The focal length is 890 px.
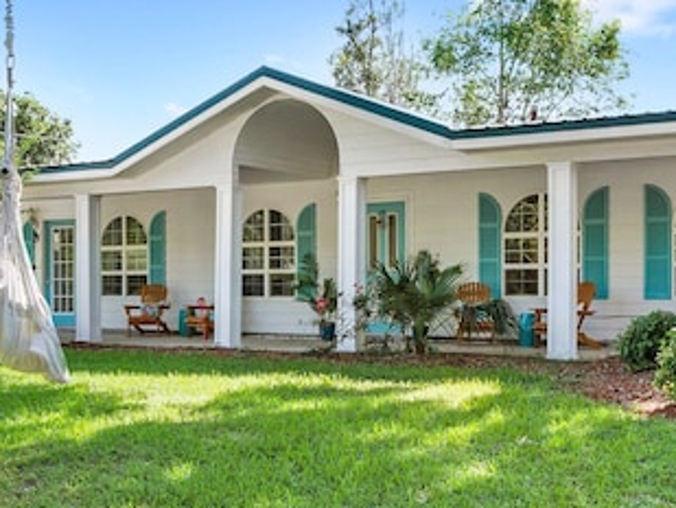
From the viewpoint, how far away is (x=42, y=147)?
3569 centimetres

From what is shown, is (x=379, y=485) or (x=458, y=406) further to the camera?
(x=458, y=406)

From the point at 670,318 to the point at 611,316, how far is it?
400 cm

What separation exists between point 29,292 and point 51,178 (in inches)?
382

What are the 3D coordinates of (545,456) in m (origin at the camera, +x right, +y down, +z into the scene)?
(1.30, 1.26, 5.46)

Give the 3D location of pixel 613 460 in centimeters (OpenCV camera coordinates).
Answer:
(167, 125, 527)

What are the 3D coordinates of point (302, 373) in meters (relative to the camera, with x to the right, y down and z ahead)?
(-0.38, 1.32, 9.80)

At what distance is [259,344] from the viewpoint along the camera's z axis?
1388 centimetres

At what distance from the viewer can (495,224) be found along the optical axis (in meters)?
13.5

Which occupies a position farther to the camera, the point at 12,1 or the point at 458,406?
the point at 458,406

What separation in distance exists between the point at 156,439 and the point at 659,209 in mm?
8573

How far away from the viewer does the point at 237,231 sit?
1307cm

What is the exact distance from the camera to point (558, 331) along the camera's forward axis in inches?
421

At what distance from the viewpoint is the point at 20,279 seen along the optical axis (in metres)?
5.62

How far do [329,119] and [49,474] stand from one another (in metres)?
7.54

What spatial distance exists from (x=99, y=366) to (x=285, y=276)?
5465 millimetres

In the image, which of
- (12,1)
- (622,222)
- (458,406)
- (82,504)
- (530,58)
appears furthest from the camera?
(530,58)

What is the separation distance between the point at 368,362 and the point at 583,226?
4159 mm

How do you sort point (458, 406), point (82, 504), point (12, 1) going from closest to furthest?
1. point (82, 504)
2. point (12, 1)
3. point (458, 406)

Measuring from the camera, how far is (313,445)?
234 inches

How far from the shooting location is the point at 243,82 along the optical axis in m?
12.2

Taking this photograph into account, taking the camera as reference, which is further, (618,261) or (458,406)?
(618,261)

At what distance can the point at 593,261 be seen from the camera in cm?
1278
